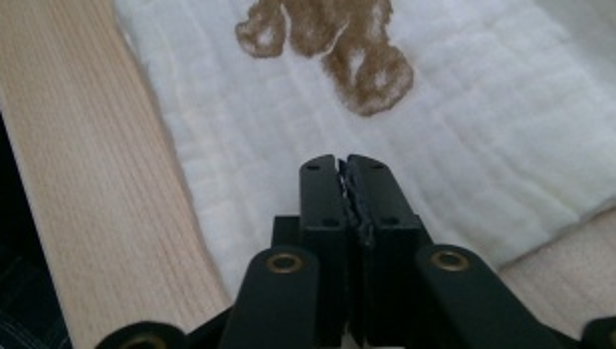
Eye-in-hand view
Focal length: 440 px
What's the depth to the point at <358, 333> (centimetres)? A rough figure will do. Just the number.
8
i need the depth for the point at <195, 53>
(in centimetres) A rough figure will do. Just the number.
14
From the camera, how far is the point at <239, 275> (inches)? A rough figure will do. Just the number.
4
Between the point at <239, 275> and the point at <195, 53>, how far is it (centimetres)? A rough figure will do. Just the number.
7
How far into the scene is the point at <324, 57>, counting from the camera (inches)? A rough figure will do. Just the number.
5
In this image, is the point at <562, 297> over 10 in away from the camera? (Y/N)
N
